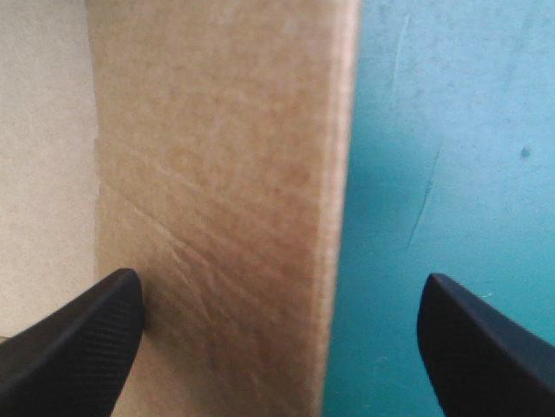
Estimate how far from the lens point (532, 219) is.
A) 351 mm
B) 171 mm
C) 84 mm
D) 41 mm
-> B)
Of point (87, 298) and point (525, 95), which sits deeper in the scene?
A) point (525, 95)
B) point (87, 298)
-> A)
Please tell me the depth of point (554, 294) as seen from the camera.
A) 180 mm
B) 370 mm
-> A)
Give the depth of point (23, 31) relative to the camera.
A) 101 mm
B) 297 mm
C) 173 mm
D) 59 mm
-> C)
